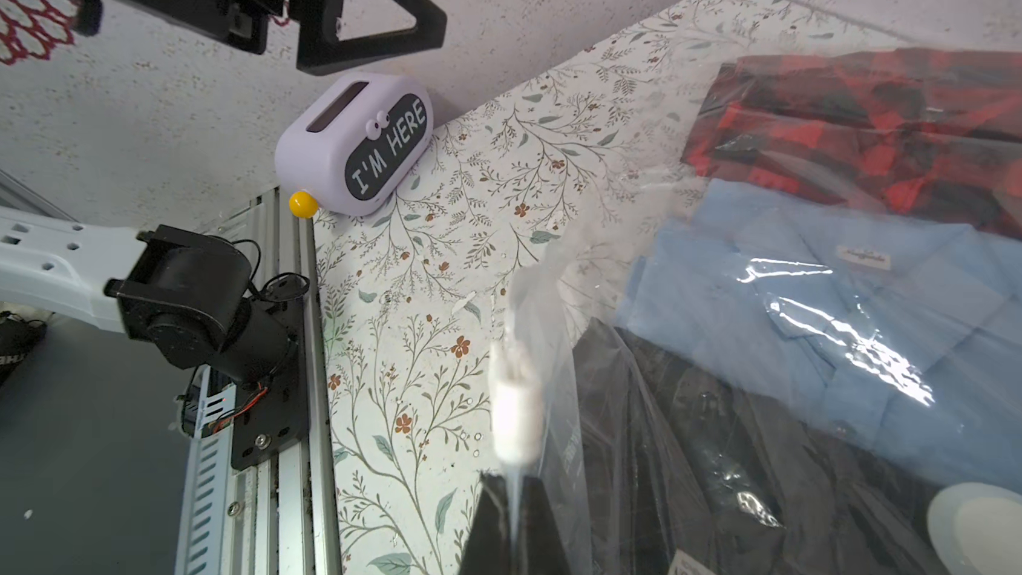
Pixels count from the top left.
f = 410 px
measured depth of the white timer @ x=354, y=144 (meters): 0.473
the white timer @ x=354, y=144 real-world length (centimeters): 21.8
